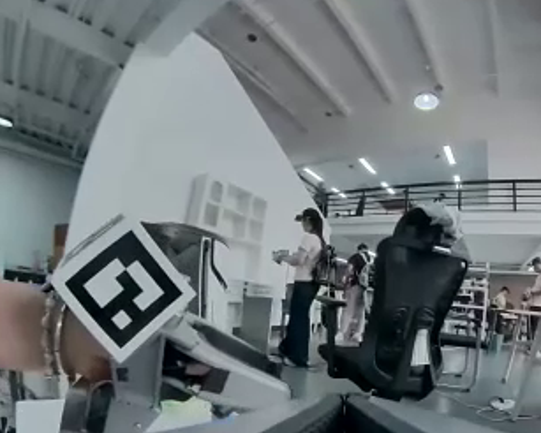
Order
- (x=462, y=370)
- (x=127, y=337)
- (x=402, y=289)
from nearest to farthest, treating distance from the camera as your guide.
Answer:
(x=127, y=337) < (x=402, y=289) < (x=462, y=370)

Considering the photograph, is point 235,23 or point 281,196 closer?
point 281,196

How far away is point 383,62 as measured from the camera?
18.396 ft

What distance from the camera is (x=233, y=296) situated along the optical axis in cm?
316.6

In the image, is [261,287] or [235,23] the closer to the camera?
[261,287]

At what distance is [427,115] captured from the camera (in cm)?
607.3

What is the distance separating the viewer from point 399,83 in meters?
5.977

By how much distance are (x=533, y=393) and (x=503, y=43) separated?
6086mm

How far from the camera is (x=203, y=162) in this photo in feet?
10.269

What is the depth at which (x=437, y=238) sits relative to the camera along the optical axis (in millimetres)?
898

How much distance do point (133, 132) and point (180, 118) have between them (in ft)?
2.661

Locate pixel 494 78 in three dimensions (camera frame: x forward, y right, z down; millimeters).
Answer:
(4431, 4768, -3459)

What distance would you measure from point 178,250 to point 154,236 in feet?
0.561

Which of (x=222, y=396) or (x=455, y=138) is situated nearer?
(x=222, y=396)

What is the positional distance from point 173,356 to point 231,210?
3.161m

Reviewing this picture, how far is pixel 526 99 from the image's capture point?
433.2cm

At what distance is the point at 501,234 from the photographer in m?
4.223

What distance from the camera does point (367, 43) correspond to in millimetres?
5185

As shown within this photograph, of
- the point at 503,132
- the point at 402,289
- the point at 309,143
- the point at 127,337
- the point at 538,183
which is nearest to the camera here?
the point at 127,337

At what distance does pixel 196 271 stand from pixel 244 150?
7.581 feet

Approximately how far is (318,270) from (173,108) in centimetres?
219.6

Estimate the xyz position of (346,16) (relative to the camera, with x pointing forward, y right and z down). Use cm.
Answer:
(466.2, 124.5, -405.2)

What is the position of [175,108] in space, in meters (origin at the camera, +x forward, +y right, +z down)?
(2.711, -0.980, -1.088)
